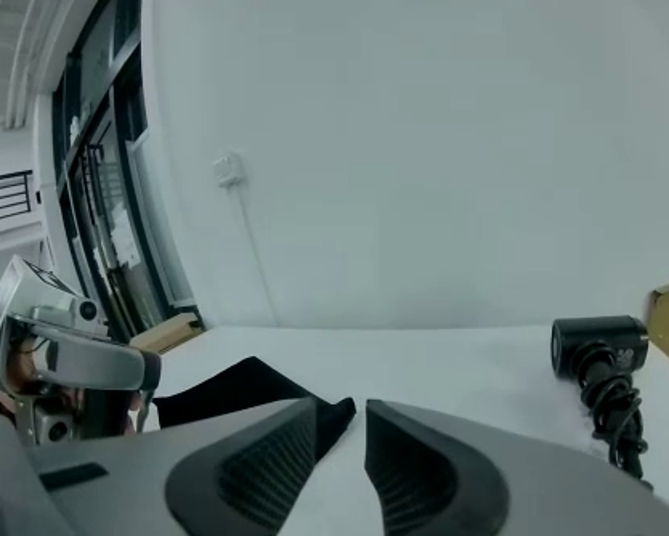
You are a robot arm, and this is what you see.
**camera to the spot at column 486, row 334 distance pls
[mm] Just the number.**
382

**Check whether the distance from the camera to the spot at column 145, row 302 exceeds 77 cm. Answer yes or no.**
Yes

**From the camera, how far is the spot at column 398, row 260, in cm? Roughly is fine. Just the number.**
56

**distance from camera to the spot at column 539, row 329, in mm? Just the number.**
334

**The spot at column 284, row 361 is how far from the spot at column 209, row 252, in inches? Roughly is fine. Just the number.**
21

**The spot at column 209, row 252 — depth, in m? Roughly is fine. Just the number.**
0.82

